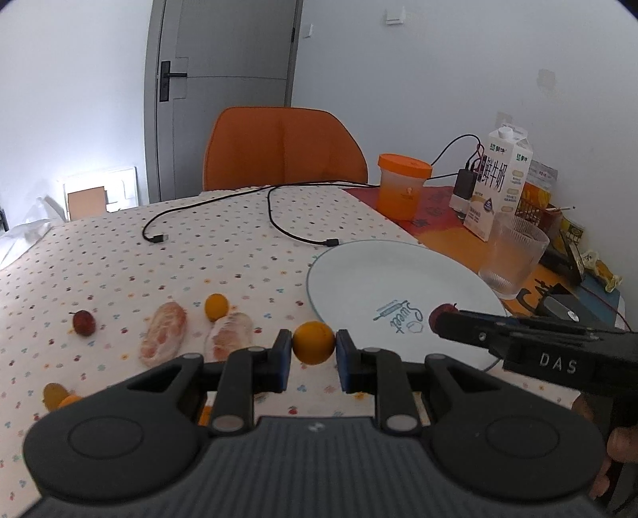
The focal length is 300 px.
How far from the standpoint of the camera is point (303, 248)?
397 millimetres

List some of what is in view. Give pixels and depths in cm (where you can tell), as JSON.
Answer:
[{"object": "white plate", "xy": [382, 274], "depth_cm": 33.6}, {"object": "milk carton", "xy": [498, 183], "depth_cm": 45.0}, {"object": "glass", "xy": [510, 259]}, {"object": "red fruit", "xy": [83, 323], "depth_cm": 20.9}, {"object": "orange chair", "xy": [283, 147], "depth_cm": 79.3}, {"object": "orange-lidded cup", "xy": [403, 185], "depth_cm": 49.6}]

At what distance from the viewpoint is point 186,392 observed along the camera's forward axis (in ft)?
0.236

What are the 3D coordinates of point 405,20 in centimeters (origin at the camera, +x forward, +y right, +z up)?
(80.6, 34.4, 94.2)

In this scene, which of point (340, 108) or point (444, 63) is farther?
point (340, 108)

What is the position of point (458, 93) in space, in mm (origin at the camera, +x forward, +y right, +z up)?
(763, 463, 561)

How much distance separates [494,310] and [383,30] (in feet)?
3.970

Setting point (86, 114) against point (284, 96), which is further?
point (284, 96)

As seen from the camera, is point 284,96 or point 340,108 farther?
point 284,96

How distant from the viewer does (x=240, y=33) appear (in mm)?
1252

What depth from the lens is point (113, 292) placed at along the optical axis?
0.271m

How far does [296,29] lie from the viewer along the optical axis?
4.522 ft

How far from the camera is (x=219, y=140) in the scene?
2.147ft

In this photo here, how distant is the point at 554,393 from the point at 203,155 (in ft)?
5.898

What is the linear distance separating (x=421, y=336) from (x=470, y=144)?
2.606 ft

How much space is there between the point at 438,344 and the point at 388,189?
1.093 ft

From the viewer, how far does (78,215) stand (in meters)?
1.246

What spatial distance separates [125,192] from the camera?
139.1 centimetres
